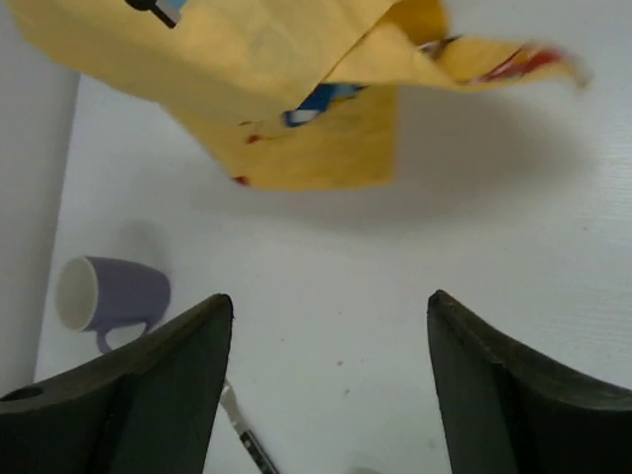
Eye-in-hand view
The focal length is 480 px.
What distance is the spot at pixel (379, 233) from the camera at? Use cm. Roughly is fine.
44 cm.
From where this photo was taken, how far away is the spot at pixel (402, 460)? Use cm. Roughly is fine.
40 cm.
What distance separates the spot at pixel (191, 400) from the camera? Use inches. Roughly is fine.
4 in.
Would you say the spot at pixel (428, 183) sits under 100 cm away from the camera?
Yes.
